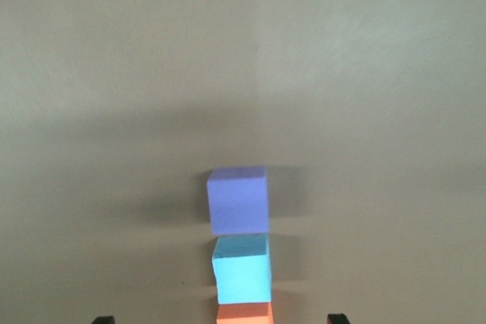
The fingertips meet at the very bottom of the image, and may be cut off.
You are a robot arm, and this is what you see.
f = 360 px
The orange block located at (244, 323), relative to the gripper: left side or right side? right
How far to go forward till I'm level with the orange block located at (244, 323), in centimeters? 24.5cm
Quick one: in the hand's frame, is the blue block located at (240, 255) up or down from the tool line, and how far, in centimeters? 4.1cm down
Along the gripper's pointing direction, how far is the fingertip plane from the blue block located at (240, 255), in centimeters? 23.4cm
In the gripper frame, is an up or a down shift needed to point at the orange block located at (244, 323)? down
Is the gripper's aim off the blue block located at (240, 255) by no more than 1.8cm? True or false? false
